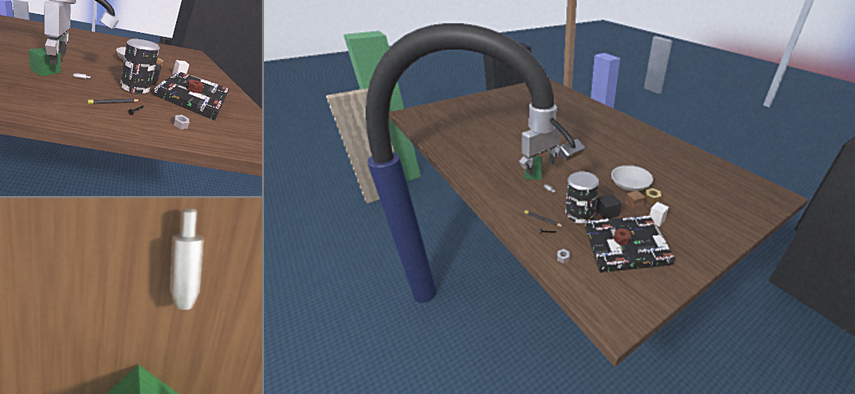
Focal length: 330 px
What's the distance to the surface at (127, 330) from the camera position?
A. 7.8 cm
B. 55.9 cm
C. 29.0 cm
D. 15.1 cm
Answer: D. 15.1 cm
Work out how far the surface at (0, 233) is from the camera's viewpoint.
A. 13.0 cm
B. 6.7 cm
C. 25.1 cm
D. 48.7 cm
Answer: A. 13.0 cm
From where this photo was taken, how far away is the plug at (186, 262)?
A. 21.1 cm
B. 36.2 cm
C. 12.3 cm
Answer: C. 12.3 cm
